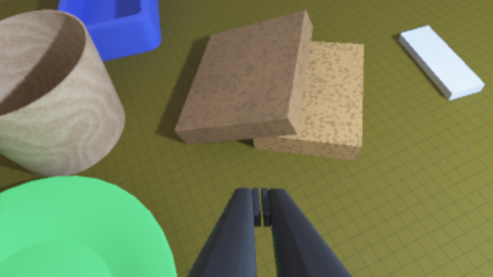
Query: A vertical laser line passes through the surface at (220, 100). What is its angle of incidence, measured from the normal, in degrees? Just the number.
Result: 20
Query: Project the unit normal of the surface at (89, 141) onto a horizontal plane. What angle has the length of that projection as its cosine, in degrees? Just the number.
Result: 5
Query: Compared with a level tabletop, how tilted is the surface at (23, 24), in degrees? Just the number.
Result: 87
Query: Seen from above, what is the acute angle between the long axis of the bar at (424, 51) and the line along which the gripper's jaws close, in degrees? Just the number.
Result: 75
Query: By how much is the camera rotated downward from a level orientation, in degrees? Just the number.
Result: 56
